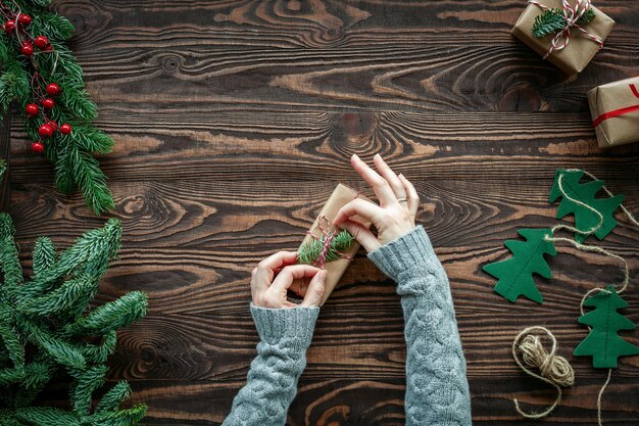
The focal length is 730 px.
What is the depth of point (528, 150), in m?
1.22
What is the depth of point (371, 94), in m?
1.22
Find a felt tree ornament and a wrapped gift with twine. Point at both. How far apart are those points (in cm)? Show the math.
Felt tree ornament: at (524, 265), depth ≈ 119.6 cm
Wrapped gift with twine: at (330, 241), depth ≈ 115.6 cm
Offset in the image plane ≈ 32.1 cm
Depth offset = 119.6 - 115.6 = 4.0 cm
Distance = sqrt(offset in the image plane^2 + depth offset^2) = sqrt(32.1^2 + 4.0^2) = 32.3 cm
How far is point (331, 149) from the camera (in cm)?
121.4
